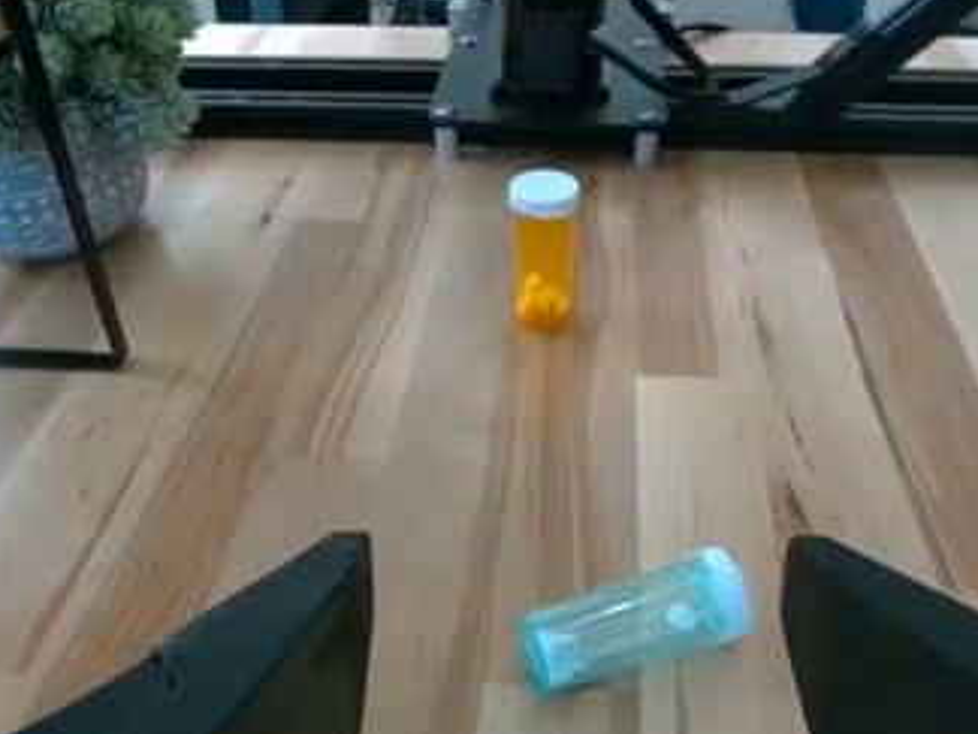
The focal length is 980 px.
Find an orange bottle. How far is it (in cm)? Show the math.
Location: (544, 191)
Edges: (543, 170), (543, 330)
Size in pixels = 330 - 170 = 160 px
True size ≈ 6.5 cm
Depth = focal length × true size / size in pixels = 980 × 6.5 / 160 = 39.8 cm
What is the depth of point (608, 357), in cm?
39.3
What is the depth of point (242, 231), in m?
0.48
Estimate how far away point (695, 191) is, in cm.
49.9
